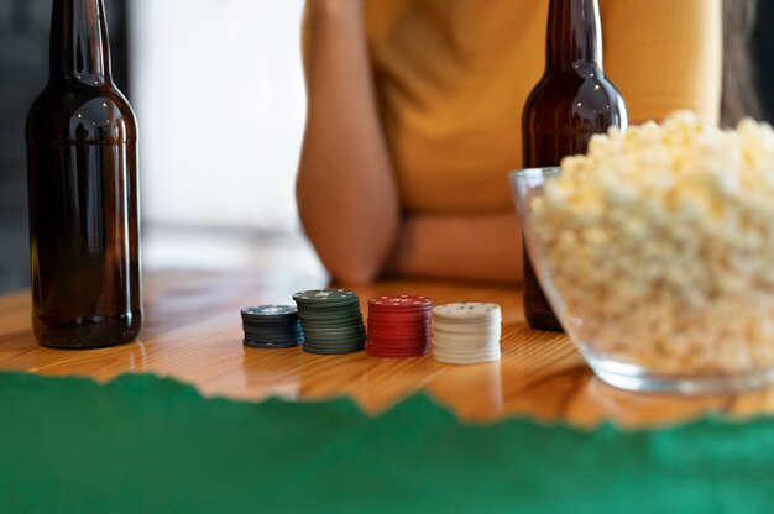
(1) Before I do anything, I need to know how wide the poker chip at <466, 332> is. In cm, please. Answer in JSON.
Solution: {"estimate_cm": 4.0}
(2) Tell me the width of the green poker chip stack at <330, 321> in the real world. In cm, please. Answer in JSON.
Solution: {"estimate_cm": 4.4}
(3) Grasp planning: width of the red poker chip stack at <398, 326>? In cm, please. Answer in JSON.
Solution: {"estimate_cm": 4.2}
